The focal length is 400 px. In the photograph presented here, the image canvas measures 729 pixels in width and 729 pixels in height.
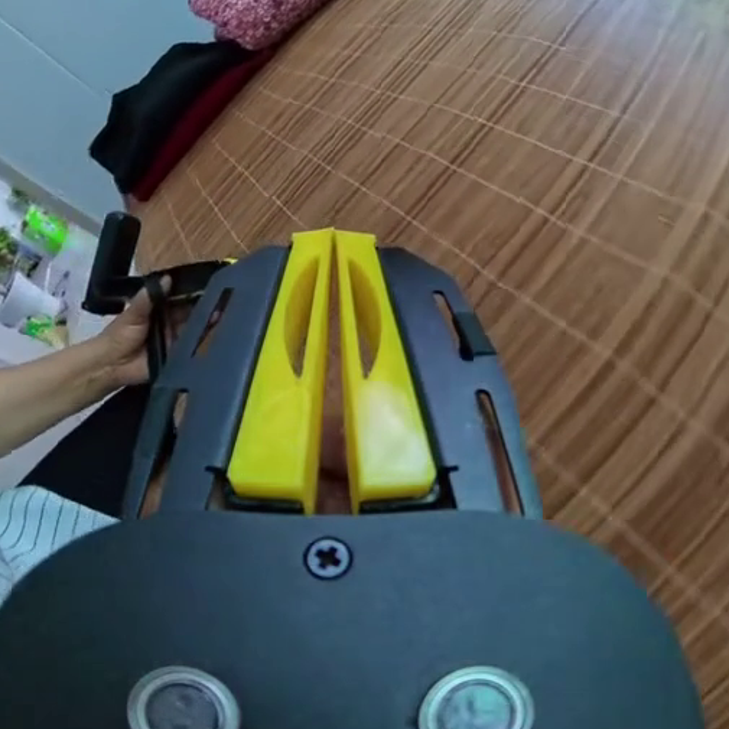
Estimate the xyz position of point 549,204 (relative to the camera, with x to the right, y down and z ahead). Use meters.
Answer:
(0.164, -0.130, 0.314)

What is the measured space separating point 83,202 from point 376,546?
2259 mm

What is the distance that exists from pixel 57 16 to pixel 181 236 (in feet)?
5.143

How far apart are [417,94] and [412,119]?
4.6 centimetres

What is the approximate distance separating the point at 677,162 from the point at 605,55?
0.540ft

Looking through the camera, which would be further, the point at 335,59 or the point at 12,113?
the point at 12,113

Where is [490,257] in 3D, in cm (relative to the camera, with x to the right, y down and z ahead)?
(11.0, -8.8, 33.5)

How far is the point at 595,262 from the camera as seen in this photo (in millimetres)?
283

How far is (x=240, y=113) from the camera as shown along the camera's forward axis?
0.705m

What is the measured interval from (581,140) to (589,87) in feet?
0.244

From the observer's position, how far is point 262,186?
0.562m

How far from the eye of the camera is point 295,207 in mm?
499

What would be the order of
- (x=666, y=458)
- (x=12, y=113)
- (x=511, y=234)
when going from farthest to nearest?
1. (x=12, y=113)
2. (x=511, y=234)
3. (x=666, y=458)

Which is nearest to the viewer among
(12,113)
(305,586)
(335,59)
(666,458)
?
(305,586)

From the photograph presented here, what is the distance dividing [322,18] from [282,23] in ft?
0.316

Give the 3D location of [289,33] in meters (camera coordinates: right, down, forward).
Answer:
(-0.170, -0.762, 0.723)

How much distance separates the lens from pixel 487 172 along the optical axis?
35.6 centimetres

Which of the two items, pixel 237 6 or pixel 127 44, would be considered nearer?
pixel 237 6

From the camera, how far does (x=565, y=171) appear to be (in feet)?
1.019

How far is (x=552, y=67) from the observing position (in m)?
0.336

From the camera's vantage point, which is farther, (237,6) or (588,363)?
(237,6)

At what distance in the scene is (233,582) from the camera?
51 mm

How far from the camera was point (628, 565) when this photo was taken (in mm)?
226
